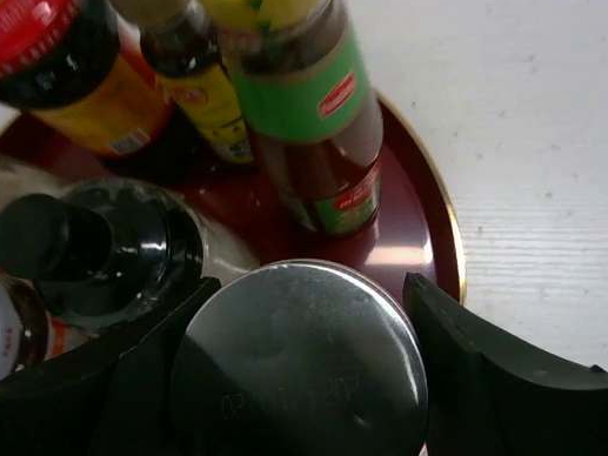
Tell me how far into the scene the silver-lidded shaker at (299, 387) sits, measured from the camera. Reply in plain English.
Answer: Depth: 9.3 centimeters.
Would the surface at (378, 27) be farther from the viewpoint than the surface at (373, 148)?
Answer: Yes
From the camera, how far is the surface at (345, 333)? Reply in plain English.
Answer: Approximately 9.4 centimeters.
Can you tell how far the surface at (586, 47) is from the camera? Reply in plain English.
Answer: Its depth is about 27.0 centimeters.
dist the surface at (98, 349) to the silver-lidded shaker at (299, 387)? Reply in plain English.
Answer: Approximately 3.9 centimeters.
